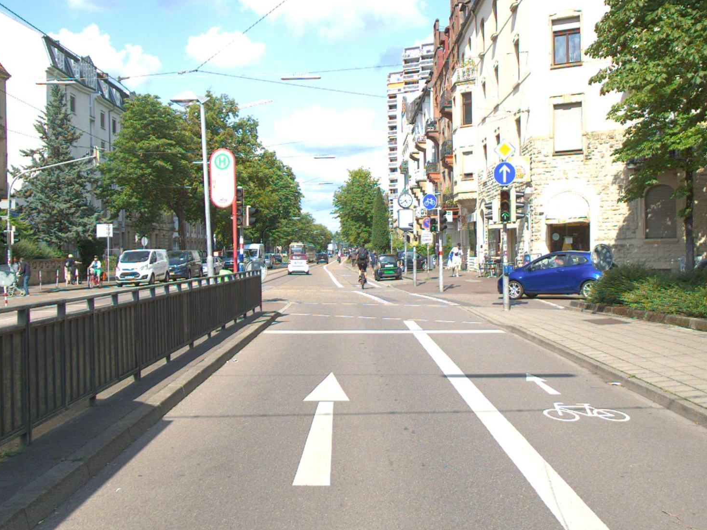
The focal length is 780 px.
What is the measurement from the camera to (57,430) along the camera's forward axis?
19.9 feet

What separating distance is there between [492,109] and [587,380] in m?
34.5

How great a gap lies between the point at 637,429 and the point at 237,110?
240ft

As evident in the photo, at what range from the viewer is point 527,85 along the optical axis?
33984 millimetres

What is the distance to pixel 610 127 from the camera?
31562 mm

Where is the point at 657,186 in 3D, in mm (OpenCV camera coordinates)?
(12084, -2961, 30762)

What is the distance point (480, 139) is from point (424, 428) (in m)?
40.9

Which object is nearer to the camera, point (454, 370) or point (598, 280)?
point (454, 370)

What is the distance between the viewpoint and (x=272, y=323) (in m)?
16.8

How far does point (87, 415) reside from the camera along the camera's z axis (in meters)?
6.52

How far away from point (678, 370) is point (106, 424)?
662 centimetres

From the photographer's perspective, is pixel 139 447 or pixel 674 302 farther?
pixel 674 302

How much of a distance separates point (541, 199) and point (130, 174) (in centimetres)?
3189

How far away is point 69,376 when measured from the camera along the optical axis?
252 inches

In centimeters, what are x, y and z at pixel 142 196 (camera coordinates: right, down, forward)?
(-1594, -494, 5919)

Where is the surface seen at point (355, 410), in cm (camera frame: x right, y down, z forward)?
(2, 133, 750)

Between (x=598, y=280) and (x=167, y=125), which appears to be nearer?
(x=598, y=280)

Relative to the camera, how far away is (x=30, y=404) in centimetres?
560

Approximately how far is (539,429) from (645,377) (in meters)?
2.81

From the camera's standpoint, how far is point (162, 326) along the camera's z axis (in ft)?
31.0

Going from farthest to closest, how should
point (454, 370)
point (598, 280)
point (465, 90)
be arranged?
point (465, 90), point (598, 280), point (454, 370)

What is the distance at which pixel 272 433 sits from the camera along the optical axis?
6538 millimetres

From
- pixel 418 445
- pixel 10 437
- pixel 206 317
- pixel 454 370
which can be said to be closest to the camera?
pixel 10 437
